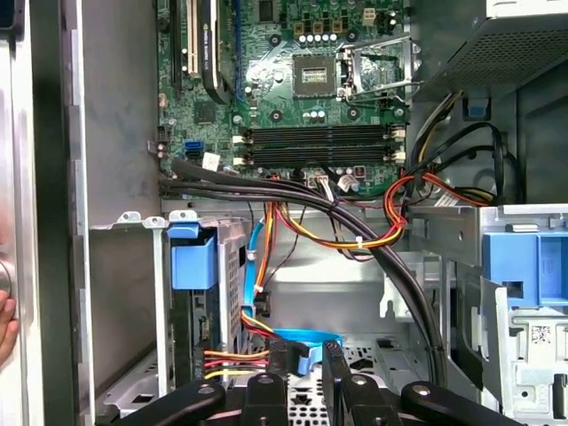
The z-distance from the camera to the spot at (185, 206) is 14.3 inches.
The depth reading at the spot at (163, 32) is 13.9 inches.
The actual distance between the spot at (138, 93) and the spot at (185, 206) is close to 4.6 inches.
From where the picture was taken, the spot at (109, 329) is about 10.3 inches away.
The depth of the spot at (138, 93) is 12.6 inches.
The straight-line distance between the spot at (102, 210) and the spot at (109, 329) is 3.5 inches.
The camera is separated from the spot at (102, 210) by 10.5 inches.
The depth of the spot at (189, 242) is 8.4 inches.
